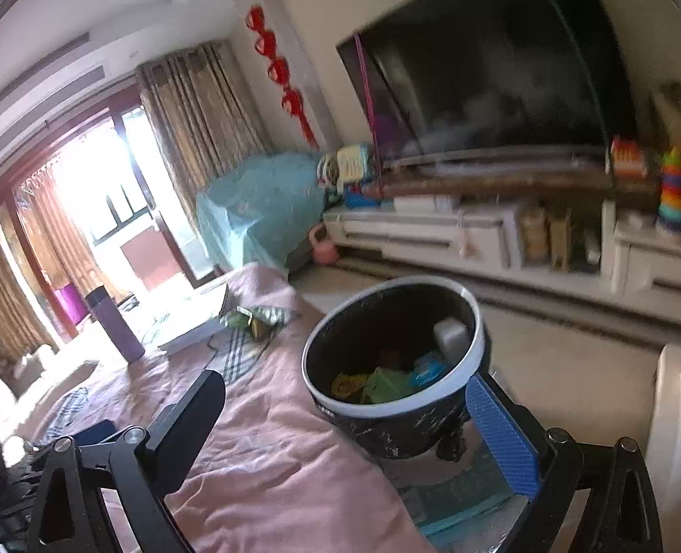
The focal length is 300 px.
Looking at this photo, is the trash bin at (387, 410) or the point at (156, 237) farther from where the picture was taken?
Farther: the point at (156, 237)
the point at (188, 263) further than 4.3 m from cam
No
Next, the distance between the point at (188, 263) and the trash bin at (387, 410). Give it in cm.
They're about 267.7 cm apart.
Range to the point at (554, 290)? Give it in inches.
About 32.5 in.
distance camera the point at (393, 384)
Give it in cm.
Estimated at 30.4 cm.
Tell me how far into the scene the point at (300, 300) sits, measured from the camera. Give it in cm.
About 52.3 cm from the camera.
